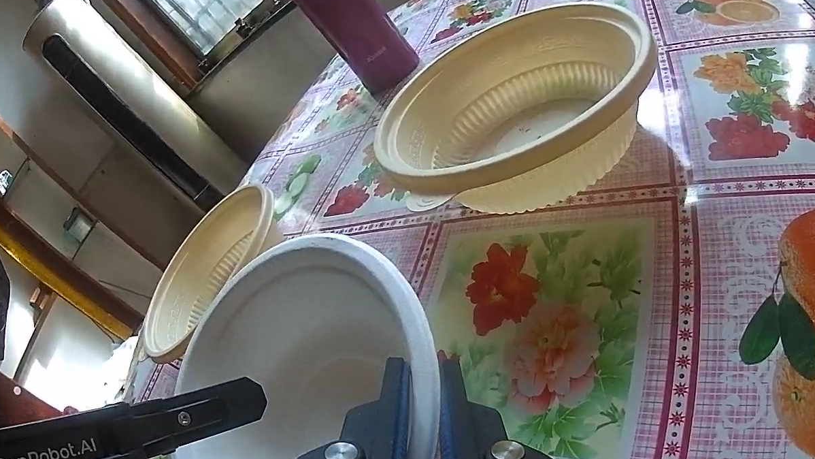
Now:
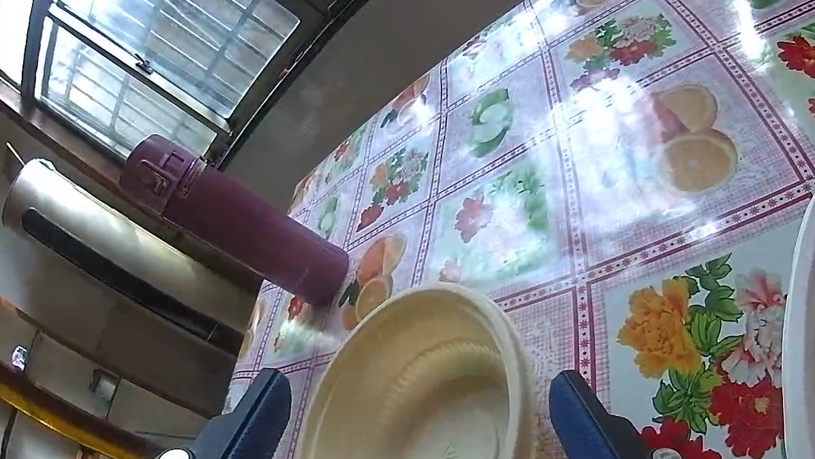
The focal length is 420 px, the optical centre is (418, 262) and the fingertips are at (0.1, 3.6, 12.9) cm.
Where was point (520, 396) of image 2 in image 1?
[643, 58]
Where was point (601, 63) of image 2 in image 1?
out of view
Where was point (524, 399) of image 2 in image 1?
[645, 60]
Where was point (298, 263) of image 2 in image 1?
[377, 39]
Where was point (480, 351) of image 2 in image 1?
[582, 76]
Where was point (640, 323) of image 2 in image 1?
[711, 69]
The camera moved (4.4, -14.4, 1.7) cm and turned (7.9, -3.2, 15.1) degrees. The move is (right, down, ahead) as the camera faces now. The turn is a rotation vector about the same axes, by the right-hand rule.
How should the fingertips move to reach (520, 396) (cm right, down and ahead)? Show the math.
Match in image 1: (643, 58)
Lens distortion: too large to triangulate
Depth by eye ~ 12.7 cm
Right of the camera ~ 3.3 cm
Down from the camera ~ 4.3 cm
Offset = (right, down, depth) - fingertips = (3.3, 4.3, 12.7) - (0.1, 3.6, 12.9) = (3.2, 0.7, -0.2) cm
Would closing now pinch that exact spot? maybe
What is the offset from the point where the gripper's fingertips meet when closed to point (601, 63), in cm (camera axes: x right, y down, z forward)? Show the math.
Match in image 1: out of view, so can't triangulate
Depth by eye ~ 25.7 cm
Right of the camera ~ 13.2 cm
Down from the camera ~ -14.3 cm
Offset = (right, down, depth) - fingertips = (13.2, -14.3, 25.7) - (0.1, 3.6, 12.9) = (13.1, -17.9, 12.8) cm
Would closing now pinch that exact spot? no
